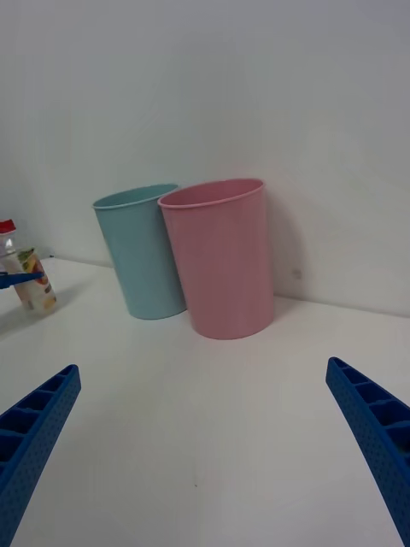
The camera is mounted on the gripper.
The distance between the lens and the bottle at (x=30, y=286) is 71.2 centimetres.
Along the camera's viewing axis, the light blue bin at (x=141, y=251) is 57.1 centimetres out.
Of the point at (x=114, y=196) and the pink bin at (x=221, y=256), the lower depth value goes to the pink bin at (x=221, y=256).
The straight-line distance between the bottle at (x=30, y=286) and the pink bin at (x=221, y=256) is 46.4 centimetres.
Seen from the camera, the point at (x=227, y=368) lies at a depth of 47.3 centimetres.
